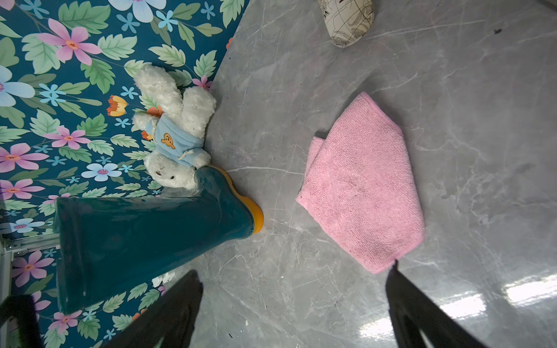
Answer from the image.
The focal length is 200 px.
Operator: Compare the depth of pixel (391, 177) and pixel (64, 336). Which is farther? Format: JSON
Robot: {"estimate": "pixel (64, 336)"}
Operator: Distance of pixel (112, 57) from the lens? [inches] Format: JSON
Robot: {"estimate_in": 14.9}
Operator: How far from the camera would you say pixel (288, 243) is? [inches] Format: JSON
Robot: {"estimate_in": 14.2}
